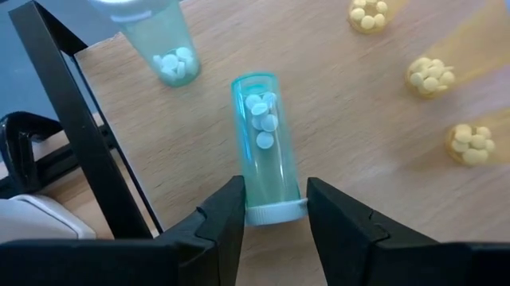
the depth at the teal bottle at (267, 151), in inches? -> 4.3 inches.
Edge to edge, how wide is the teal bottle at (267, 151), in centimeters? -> 2.2 centimeters.
